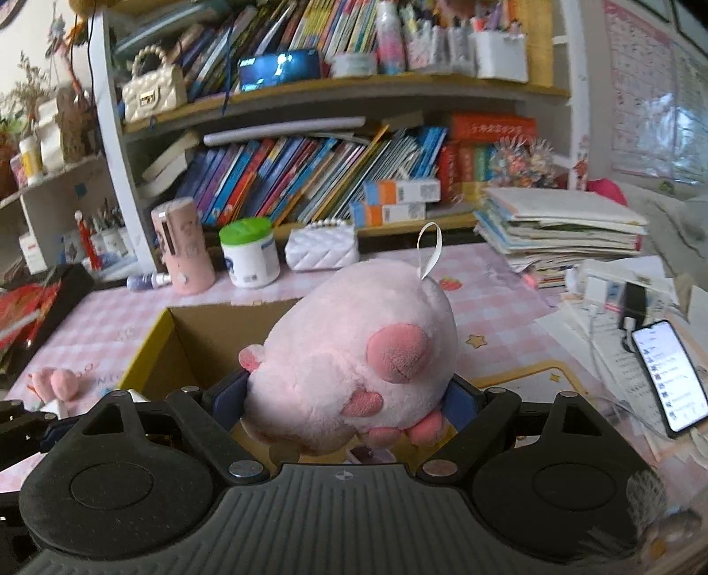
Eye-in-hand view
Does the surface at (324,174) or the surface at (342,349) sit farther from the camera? the surface at (324,174)
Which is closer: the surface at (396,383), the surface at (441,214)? the surface at (396,383)
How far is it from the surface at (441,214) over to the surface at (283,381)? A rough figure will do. 624 millimetres
